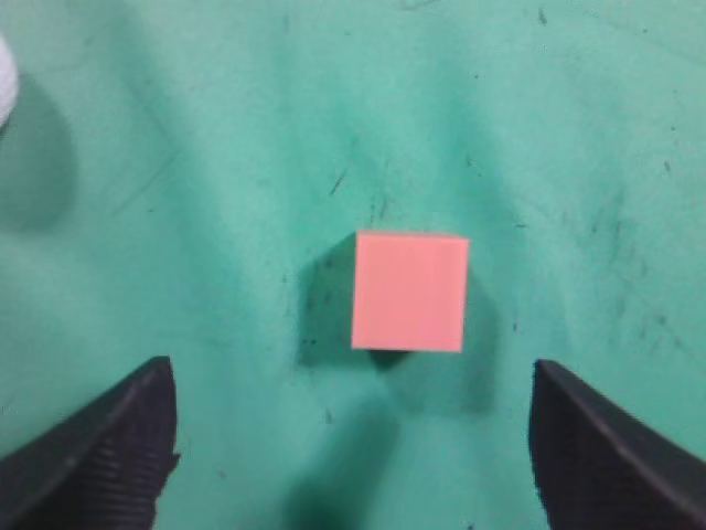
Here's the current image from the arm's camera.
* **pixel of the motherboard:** not found
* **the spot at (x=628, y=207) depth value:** 7.0 in
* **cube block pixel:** (x=409, y=292)
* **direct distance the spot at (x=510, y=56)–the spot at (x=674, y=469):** 5.3 in
